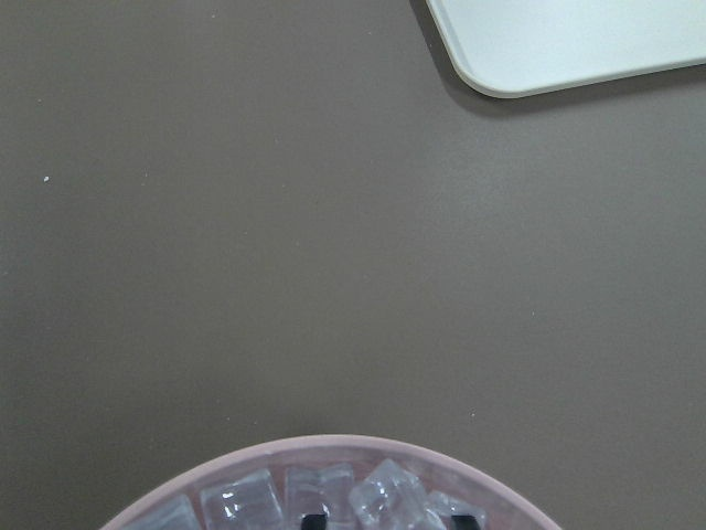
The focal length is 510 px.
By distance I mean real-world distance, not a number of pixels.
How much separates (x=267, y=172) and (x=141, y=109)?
0.093 meters

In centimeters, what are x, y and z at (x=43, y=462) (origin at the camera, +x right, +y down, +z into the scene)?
(-14.7, 9.2, 24.2)

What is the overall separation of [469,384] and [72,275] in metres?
0.220

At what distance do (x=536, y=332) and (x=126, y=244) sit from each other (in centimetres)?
23.1

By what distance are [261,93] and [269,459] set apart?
0.231 m

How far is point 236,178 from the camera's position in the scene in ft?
1.005

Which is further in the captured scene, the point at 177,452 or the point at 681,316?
the point at 681,316

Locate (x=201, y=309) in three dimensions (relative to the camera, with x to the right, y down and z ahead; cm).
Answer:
(-8.1, 2.2, 27.4)

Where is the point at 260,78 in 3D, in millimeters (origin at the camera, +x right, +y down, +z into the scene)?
(-61, -124, 337)

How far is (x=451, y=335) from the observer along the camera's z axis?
27.5 centimetres

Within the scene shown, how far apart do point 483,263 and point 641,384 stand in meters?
0.103

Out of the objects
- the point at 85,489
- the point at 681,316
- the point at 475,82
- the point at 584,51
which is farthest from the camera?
the point at 584,51

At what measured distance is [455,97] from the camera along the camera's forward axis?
1.107 ft

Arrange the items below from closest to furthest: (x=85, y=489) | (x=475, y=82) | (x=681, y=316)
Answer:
(x=85, y=489)
(x=681, y=316)
(x=475, y=82)

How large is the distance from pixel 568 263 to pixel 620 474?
113 millimetres

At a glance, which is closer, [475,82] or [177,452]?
[177,452]

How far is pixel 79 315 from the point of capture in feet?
0.887

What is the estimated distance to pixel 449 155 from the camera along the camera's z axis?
1.049ft

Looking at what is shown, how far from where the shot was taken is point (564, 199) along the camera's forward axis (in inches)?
12.23

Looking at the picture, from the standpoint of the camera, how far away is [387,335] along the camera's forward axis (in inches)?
10.76

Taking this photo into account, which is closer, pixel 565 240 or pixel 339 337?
pixel 339 337

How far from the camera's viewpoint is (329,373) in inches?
10.40

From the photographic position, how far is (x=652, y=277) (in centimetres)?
29.3
